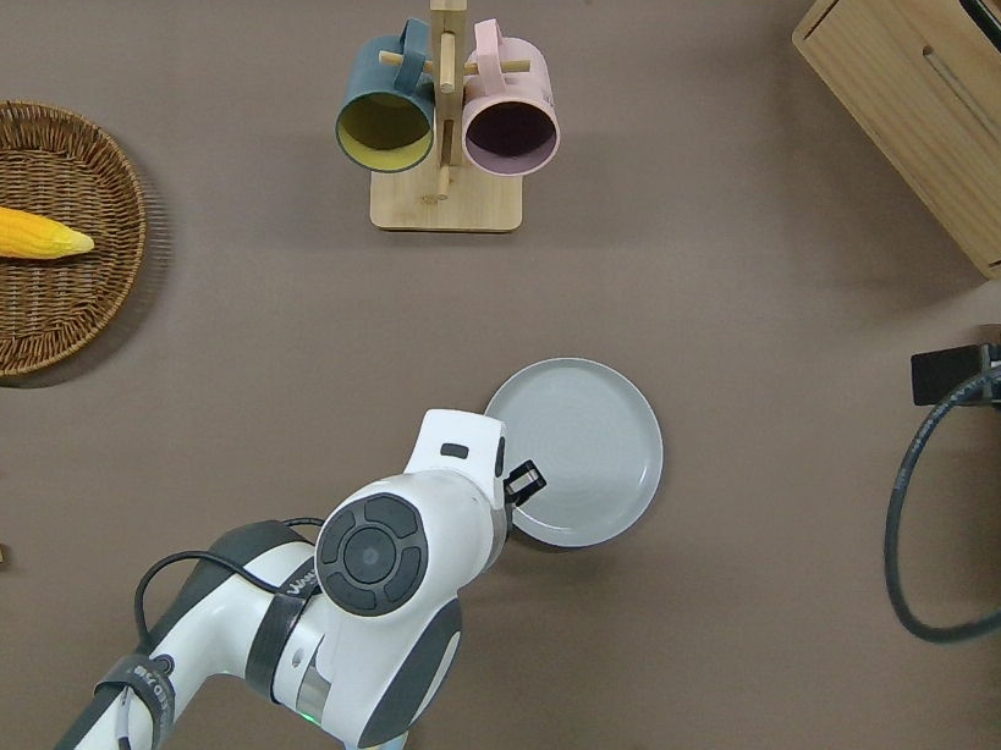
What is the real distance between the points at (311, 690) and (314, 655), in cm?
2.2
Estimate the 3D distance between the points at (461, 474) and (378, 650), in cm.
15.5
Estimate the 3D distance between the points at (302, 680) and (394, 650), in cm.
6.5
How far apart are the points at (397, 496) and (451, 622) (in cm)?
10.0
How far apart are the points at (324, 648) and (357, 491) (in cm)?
9.6
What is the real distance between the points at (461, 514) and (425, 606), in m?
0.063
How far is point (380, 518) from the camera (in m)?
0.505
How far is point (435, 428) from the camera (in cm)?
65.7
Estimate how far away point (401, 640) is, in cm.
51.8
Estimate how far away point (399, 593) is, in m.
0.492
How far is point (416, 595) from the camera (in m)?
0.498
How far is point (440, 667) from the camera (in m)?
0.547
